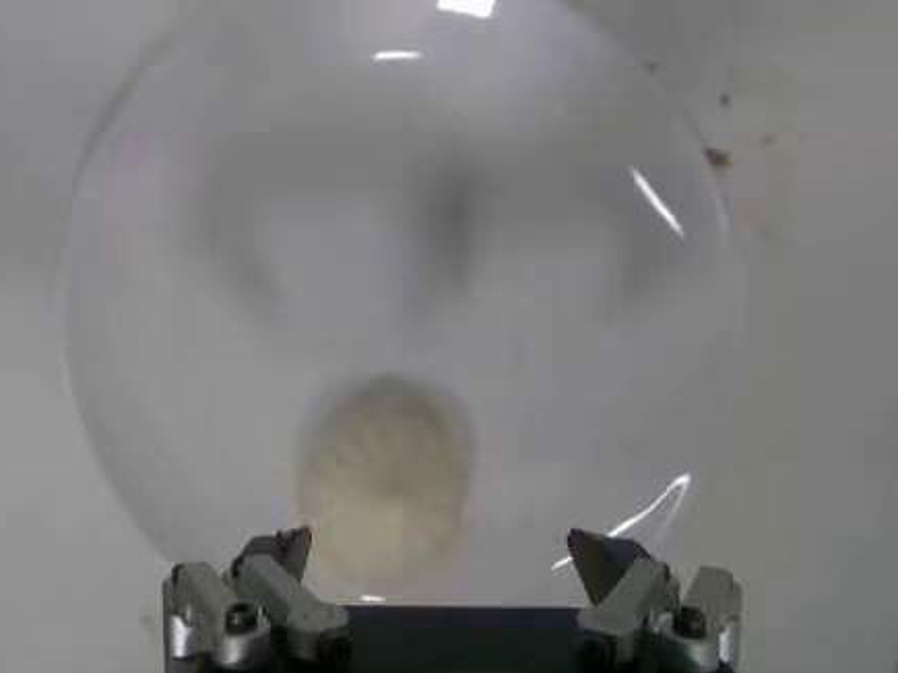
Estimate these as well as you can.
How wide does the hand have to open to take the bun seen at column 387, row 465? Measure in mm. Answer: About 83 millimetres.
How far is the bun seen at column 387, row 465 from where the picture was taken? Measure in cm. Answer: About 33.3 centimetres.
